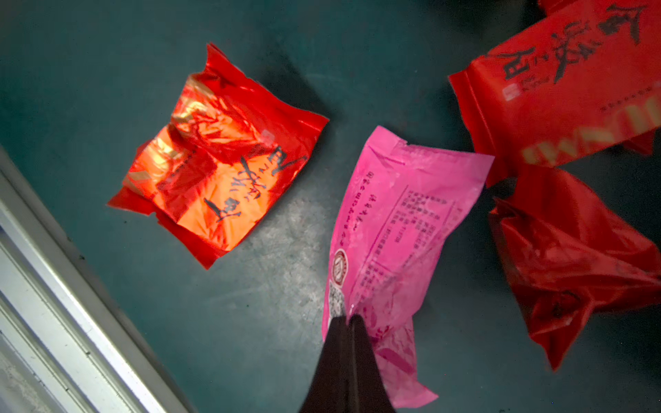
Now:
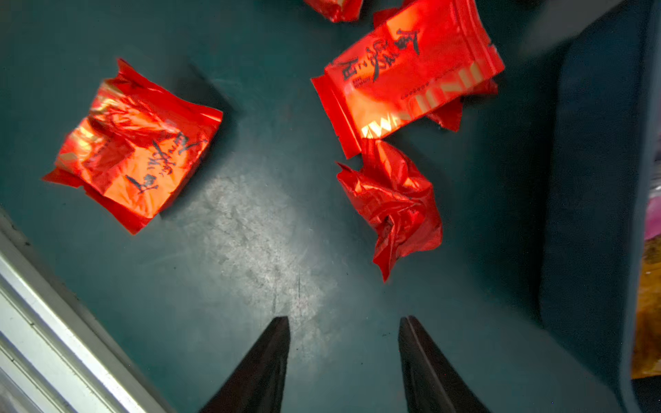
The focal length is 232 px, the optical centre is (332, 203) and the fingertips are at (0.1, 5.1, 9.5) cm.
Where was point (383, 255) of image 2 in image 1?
[557, 333]
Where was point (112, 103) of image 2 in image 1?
[200, 107]
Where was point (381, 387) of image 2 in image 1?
out of view
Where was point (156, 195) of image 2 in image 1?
[237, 224]
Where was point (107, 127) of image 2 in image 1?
[189, 139]
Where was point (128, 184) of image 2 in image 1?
[206, 209]
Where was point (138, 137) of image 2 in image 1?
[225, 152]
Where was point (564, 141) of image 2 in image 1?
out of view
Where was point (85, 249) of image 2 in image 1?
[146, 276]
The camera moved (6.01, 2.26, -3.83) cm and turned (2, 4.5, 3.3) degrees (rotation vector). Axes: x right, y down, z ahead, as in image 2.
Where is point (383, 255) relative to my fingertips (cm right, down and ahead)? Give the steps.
In image 1: (557, 333)
Lens distortion: small
Corrected for the turn = (557, 333) rotated by (-2, -4.5, -3.3) degrees = (534, 322)
Parallax in x = 534 − 383 = 151 px
Pixels from centre = 534 − 332 = 202 px
Depth = (focal length × move right − pixels from centre × move ahead) ÷ parallax = (232 × 6.01 − 202 × (-3.83)) ÷ 151 = (1394.32 − (-773.66)) ÷ 151 = 2167.98 ÷ 151 = 14.4 cm
Right of the camera ≈ 3.2 cm
Down from the camera ≈ 2.9 cm
Offset = (right, down, depth) − fingertips = (3.2, 2.9, 14.4) − (0.1, 5.1, 9.5) = (3.1, -2.2, 4.9) cm
Would the fingertips close on that exact spot? no
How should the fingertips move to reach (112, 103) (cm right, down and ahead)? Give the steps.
In image 1: (200, 107)
Lens distortion: small
Corrected for the turn = (200, 107) rotated by (-2, -4.5, -3.3) degrees = (171, 120)
Parallax in x = 171 − 112 = 59 px
Pixels from centre = 171 − 332 = -161 px
Depth = (focal length × move right − pixels from centre × move ahead) ÷ parallax = (232 × 6.01 − (-161) × (-3.83)) ÷ 59 = (1394.32 − 616.63) ÷ 59 = 777.69 ÷ 59 = 13.2 cm
Right of the camera ≈ -12.6 cm
Down from the camera ≈ -5.3 cm
Offset = (right, down, depth) − fingertips = (-12.6, -5.3, 13.2) − (0.1, 5.1, 9.5) = (-12.7, -10.4, 3.7) cm
Would the fingertips close on that exact spot? no
